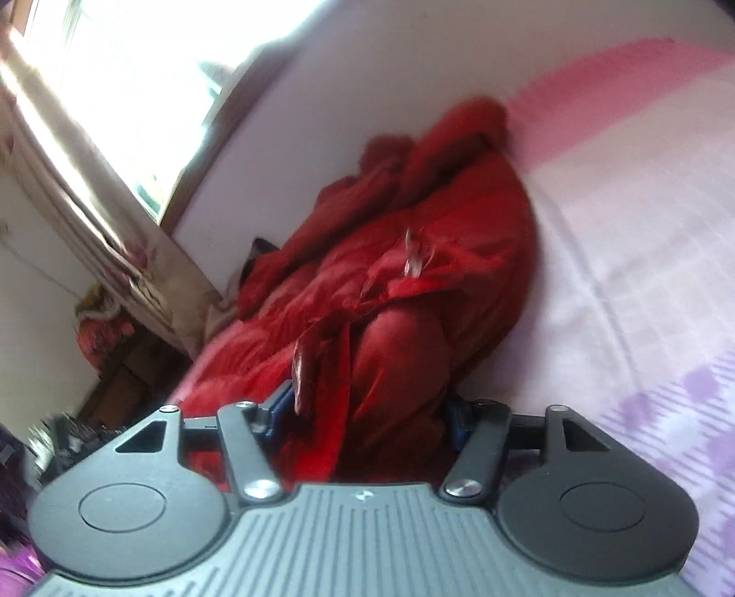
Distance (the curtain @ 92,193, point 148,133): 258 millimeters.
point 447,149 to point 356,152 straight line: 331 millimeters.
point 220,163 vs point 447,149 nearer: Point 447,149.
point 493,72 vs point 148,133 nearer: Point 493,72.
